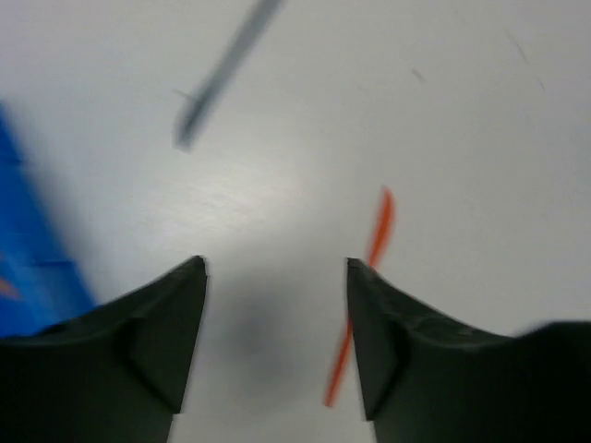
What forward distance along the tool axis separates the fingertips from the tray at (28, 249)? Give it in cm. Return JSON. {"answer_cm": 4.6}
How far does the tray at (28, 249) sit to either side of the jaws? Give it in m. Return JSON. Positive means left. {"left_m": 0.156}
